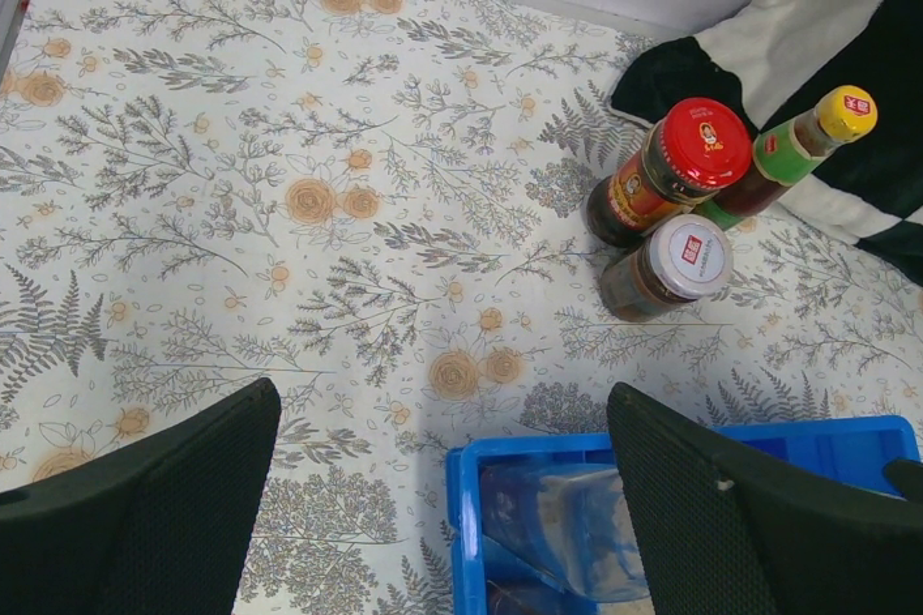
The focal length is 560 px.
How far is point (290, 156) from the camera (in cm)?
46.0
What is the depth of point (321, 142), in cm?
46.8
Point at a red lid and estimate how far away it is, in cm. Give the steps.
Location: (705, 137)
Opposite edges: (671, 109), (740, 177)
Size in the image = sqrt((740 - 671)^2 + (177 - 109)^2) = 97 px
True size: about 6.5 cm
Distance from the camera = focal length * true size / size in the image = 560 * 6.5 / 97 = 37.5 cm
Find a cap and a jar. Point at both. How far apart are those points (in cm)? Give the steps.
Cap: pixel (847, 107), depth: about 33.2 cm
Jar: pixel (675, 270), depth: about 39.5 cm
Gap across the image: about 12.2 cm
Depth gap = 39.5 - 33.2 = 6.3 cm
Straight-line distance = sqrt(gap across the image^2 + depth gap^2) = sqrt(12.2^2 + 6.3^2) = 13.7 cm
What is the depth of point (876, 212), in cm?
48.0
